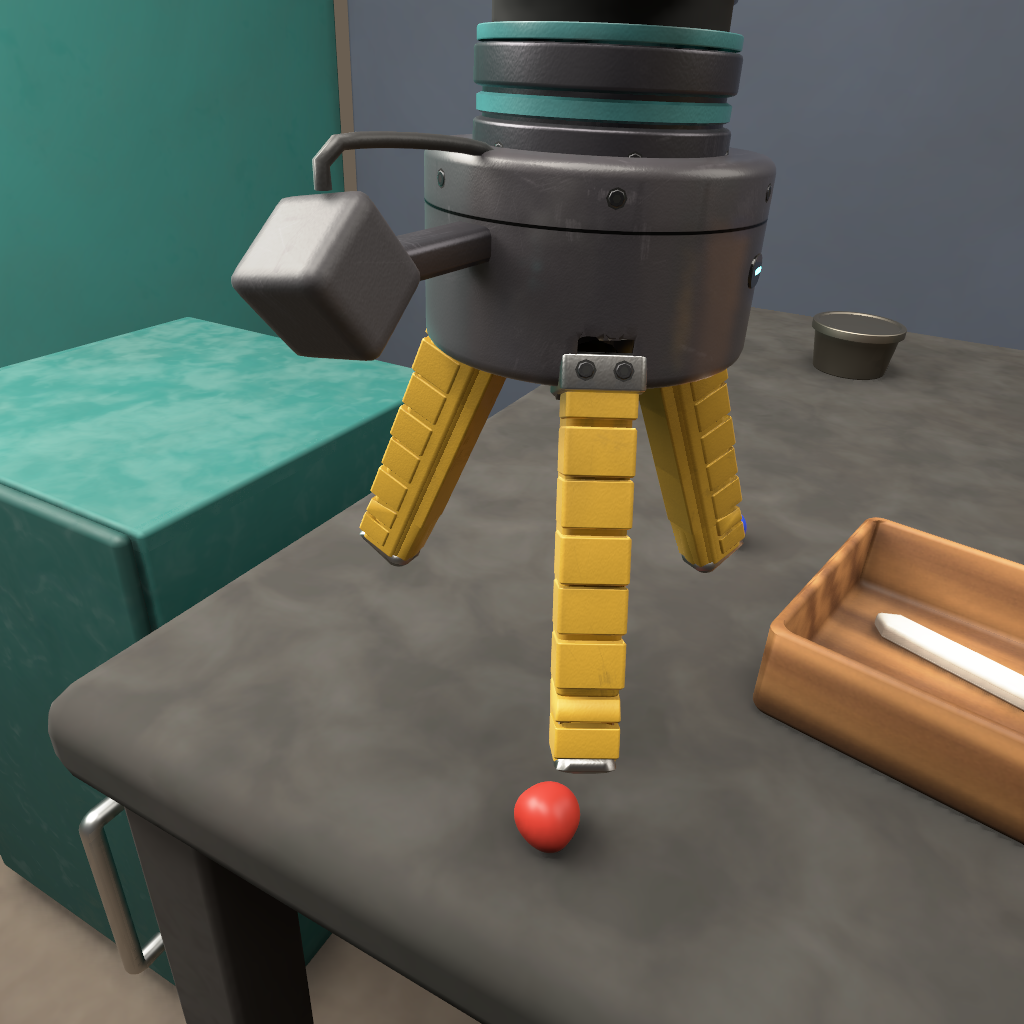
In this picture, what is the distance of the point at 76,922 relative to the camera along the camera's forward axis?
1.06 metres

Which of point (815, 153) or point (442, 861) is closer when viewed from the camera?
point (442, 861)

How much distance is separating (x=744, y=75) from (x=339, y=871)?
137.3cm

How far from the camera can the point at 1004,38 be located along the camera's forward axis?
3.654ft

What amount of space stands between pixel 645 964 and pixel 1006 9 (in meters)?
1.36

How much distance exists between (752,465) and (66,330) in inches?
45.23

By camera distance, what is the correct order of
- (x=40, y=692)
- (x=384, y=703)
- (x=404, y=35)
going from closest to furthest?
1. (x=384, y=703)
2. (x=40, y=692)
3. (x=404, y=35)

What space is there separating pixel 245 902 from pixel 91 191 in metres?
1.21

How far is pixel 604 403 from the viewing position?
183 mm

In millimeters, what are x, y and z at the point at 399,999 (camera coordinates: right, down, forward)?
(-141, 611, 986)

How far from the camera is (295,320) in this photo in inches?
5.94

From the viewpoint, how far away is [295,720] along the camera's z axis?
0.37 meters

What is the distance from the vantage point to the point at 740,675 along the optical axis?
0.41m

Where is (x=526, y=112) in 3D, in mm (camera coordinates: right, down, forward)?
(3, -88, 173)

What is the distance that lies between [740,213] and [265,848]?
293 mm

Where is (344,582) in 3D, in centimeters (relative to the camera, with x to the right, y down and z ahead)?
(-10.0, 4.2, 46.8)

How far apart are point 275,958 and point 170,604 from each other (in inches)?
11.27

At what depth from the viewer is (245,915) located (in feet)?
1.48

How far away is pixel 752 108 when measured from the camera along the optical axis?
1.30 m

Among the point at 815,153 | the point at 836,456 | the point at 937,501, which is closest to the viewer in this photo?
the point at 937,501

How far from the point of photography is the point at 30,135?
115.0 centimetres

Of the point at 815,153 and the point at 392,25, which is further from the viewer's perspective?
the point at 392,25

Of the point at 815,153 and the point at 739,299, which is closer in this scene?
the point at 739,299
